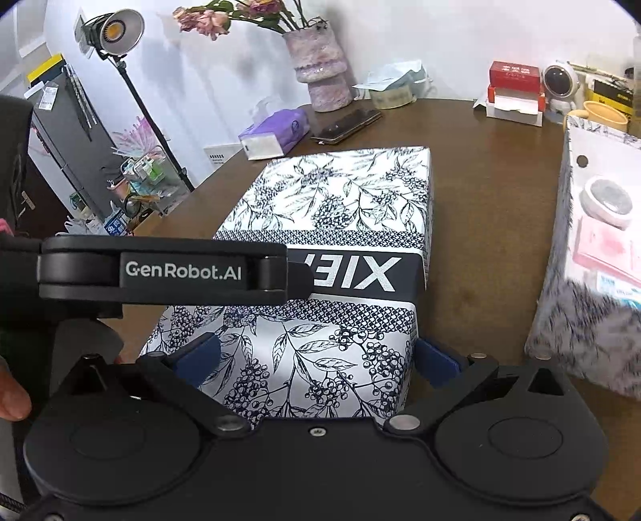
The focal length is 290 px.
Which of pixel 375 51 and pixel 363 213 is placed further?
pixel 375 51

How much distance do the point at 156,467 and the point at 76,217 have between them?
3715mm

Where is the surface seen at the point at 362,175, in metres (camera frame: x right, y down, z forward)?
(0.032, -0.060, 0.198)

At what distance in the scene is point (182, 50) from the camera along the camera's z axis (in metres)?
0.881

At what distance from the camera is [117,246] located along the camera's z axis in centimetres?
6.7

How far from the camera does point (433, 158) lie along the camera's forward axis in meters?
0.410

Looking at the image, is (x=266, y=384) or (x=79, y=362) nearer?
(x=79, y=362)

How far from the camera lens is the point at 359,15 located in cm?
51.7

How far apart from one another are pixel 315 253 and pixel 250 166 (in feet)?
1.619

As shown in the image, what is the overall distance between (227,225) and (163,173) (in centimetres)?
169.4

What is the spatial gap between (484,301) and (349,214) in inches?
6.29

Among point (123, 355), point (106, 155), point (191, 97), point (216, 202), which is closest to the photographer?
point (123, 355)

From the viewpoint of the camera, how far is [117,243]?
67 millimetres

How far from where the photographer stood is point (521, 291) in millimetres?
228

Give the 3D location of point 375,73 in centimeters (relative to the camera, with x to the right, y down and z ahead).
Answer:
(14.5, -46.5, 61.6)

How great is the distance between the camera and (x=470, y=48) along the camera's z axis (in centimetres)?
44.4

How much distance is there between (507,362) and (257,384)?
19.5 cm

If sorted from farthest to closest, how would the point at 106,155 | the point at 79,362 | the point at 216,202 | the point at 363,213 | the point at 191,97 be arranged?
the point at 106,155 > the point at 191,97 > the point at 216,202 > the point at 363,213 > the point at 79,362

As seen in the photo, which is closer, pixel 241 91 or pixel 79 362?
pixel 79 362

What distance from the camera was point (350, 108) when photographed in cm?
65.5

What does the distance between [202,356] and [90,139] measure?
283.2cm

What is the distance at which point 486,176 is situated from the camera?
0.346 metres

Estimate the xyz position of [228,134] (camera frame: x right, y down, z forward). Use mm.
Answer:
(-374, -547, 1145)
